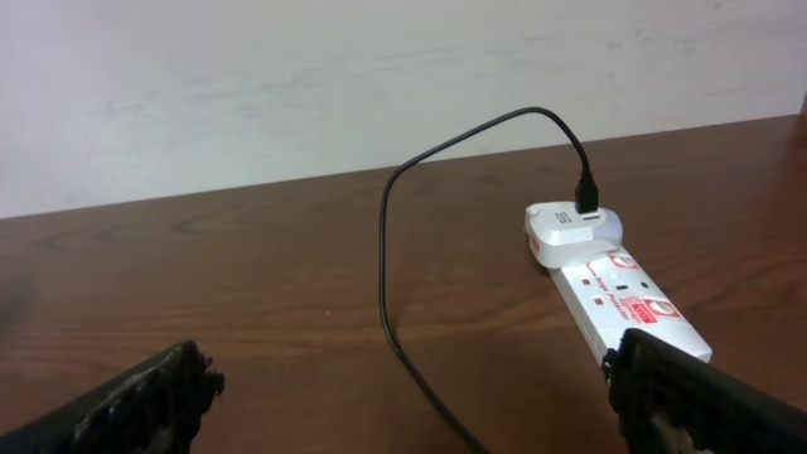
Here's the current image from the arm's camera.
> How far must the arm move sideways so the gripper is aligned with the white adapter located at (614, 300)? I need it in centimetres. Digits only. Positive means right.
15.2
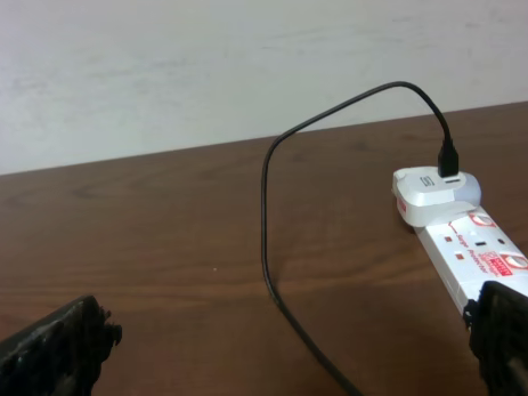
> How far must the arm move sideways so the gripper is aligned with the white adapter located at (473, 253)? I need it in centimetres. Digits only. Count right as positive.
15.3
